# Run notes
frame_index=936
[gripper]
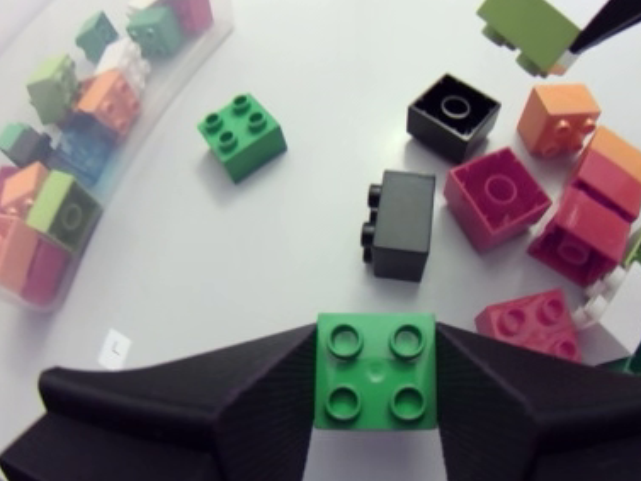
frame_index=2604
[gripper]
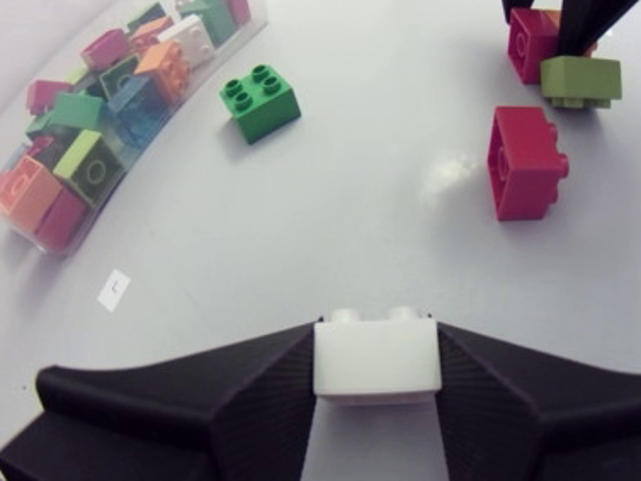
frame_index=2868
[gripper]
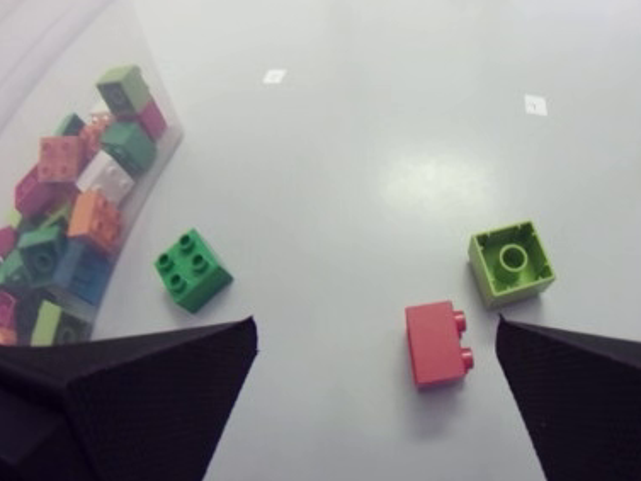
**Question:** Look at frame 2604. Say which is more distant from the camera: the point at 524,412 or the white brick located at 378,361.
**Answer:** the white brick located at 378,361

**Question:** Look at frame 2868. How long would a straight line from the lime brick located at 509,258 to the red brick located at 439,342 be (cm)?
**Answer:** 6.0 centimetres

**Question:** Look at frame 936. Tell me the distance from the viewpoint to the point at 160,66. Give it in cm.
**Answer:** 19.1 centimetres

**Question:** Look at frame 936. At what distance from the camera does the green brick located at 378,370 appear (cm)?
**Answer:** 9.3 centimetres

